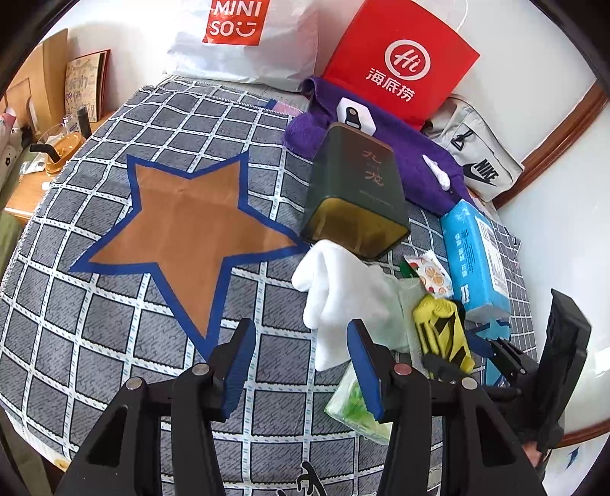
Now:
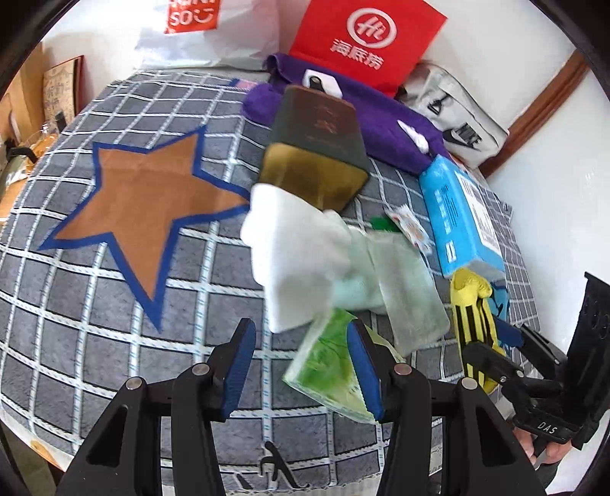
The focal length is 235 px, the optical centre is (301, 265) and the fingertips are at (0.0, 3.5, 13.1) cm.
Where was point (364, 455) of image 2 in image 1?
[380, 471]
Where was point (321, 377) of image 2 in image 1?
[359, 410]
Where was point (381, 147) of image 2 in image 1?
[410, 189]
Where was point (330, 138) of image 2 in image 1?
[378, 193]
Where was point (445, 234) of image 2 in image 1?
[462, 277]
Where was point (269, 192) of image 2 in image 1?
[326, 248]
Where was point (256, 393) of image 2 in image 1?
[299, 422]
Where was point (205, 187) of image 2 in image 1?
[252, 224]
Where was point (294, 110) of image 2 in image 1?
[342, 156]
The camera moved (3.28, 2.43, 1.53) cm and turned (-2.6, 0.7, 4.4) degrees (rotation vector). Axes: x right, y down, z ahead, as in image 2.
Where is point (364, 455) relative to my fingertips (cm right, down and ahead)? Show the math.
In image 1: (380, 471)
Lens distortion: too large to triangulate
Estimated depth: about 12.6 cm
Right of the camera: about 4.6 cm
Down from the camera: about 14.1 cm
Offset = (right, down, depth) - fingertips = (4.6, 14.1, 12.6) - (0.0, 3.5, 13.1) = (4.6, 10.6, -0.5) cm
If I closed now, would that point be between the fingertips? no
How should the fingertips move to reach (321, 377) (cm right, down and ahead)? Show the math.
In image 1: (359, 410)
Lens distortion: too large to triangulate
Estimated depth: about 11.9 cm
Right of the camera: about 1.1 cm
Down from the camera: about 6.2 cm
Offset = (right, down, depth) - fingertips = (1.1, 6.2, 11.9) - (0.0, 3.5, 13.1) = (1.1, 2.7, -1.2) cm
If I closed now, would that point be between the fingertips? no
